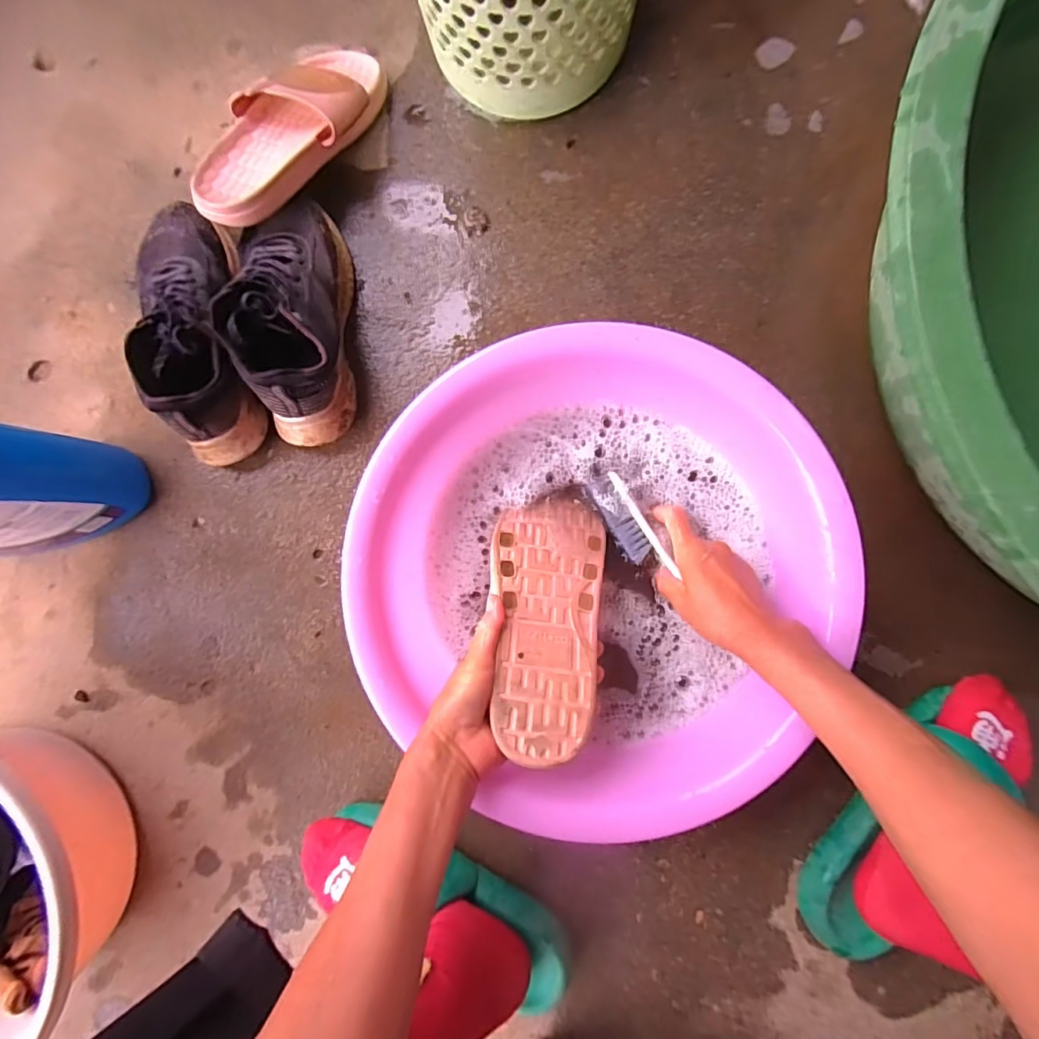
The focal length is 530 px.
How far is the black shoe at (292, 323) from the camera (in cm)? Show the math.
Opposite edges: (297, 199), (300, 447)
Actual span across the line of sight ≈ 23.8 cm
Span in the image = √((300 − 297)² + (447 − 199)²) = 248 px
Depth = focal length × actual span / span in the image = 530 × 23.8 / 248 = 50.9 cm
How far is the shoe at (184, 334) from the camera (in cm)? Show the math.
Opposite edges: (161, 210), (227, 467)
Actual span across the line of sight ≈ 25.8 cm
Span in the image = √((227 − 161)² + (467 − 210)²) = 265 px
Depth = focal length × actual span / span in the image = 530 × 25.8 / 265 = 51.6 cm
